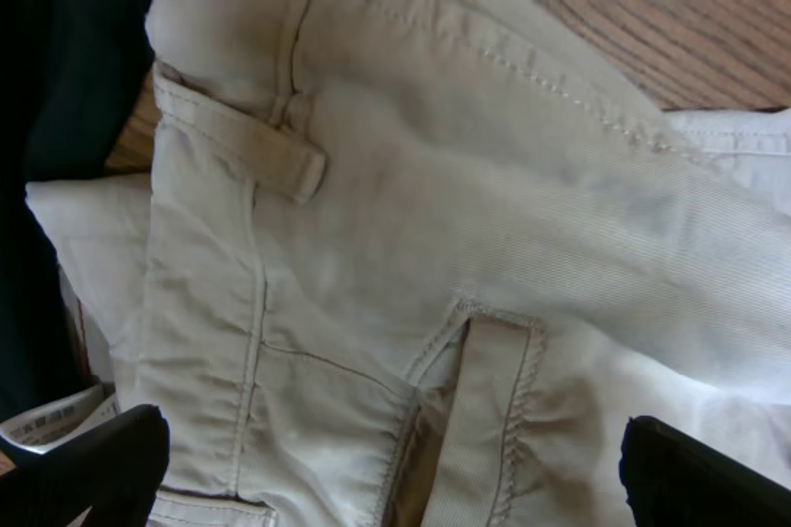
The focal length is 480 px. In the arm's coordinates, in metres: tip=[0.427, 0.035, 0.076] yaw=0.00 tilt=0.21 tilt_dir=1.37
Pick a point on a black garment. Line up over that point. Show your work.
Black garment: pixel (37, 60)
Spot straight below the gripper: (387, 309)
Error right in the image ≈ -0.098 m
Error up in the image ≈ 0.078 m
Image right, in the arm's axes = (cos(yaw), sin(yaw)) = (cos(0.00), sin(0.00)) = (1.000, 0.000)
Image up, in the arm's axes = (-sin(yaw), cos(yaw)) = (0.000, 1.000)
Move = error right × image right + error up × image up = -0.098 × (1.000, 0.000) + 0.078 × (0.000, 1.000) = (-0.098, 0.078) m
Target = tip + move = (0.427, 0.035) + (-0.098, 0.078) = (0.329, 0.113) m
Distance to move = √((-0.098)² + 0.078²) = 0.125 m
Lined up to begin with (within 0.02 m)? 0.125 ≥ 0.02, so no
